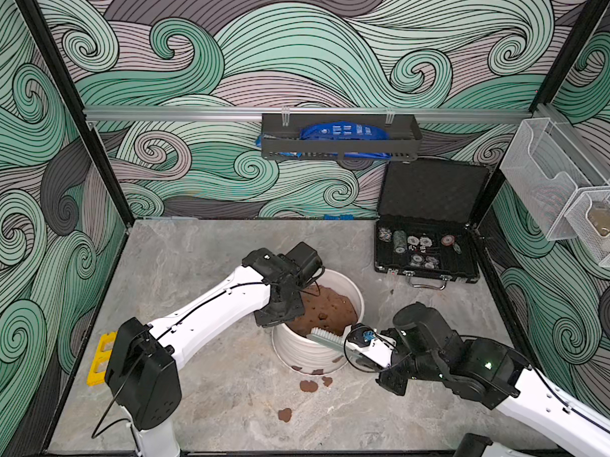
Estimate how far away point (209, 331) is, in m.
0.496
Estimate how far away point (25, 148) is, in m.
0.784
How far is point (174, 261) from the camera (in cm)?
112.3
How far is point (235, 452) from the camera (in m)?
0.792
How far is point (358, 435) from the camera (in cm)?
80.7
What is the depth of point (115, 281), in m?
1.071
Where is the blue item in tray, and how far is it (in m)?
(326, 131), 0.946 m
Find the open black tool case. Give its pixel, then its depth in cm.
(424, 234), 119.1 cm
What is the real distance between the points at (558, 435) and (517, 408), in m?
0.052
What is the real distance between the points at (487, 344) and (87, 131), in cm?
105.5
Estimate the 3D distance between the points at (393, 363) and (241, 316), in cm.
26.9
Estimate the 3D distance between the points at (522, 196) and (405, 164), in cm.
31.2
